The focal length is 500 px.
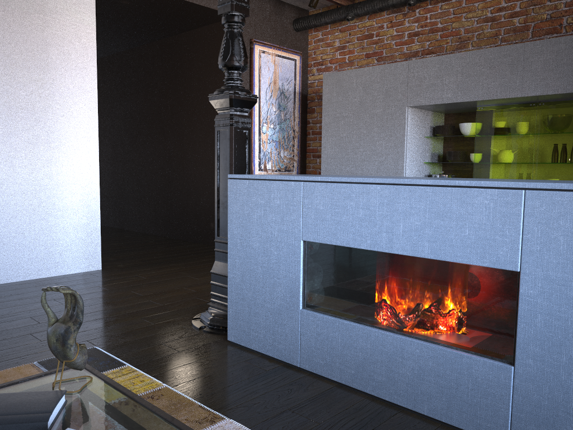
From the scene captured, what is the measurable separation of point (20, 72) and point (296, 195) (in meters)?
2.70

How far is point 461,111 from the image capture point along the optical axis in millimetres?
4533

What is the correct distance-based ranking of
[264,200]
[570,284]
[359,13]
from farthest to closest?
[359,13] → [264,200] → [570,284]

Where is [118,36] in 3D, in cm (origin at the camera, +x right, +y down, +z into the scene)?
(-199, -217, 590)

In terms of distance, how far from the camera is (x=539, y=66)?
353 cm

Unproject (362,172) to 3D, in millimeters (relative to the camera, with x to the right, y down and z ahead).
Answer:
(706, -424, 4622)

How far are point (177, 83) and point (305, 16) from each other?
5.45 feet

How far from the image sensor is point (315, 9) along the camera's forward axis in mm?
5787

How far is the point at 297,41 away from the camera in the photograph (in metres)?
5.74

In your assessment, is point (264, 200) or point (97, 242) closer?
point (264, 200)

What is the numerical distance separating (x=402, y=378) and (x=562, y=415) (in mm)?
525

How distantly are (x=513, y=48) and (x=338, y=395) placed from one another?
297 cm

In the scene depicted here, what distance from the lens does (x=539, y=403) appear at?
149 cm

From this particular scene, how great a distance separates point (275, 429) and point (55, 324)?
0.91m

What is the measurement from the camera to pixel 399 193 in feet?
5.78

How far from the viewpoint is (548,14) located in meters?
4.11

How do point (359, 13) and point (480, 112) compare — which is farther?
point (359, 13)

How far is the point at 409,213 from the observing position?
1739mm

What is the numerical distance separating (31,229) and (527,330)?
11.6 feet

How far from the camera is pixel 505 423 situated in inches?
61.2

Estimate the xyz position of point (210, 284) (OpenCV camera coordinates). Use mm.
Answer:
(-573, 498, 3720)

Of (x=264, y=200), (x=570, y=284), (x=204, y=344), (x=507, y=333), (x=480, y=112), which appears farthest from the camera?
(x=480, y=112)

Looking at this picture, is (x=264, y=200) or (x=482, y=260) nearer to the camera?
(x=482, y=260)
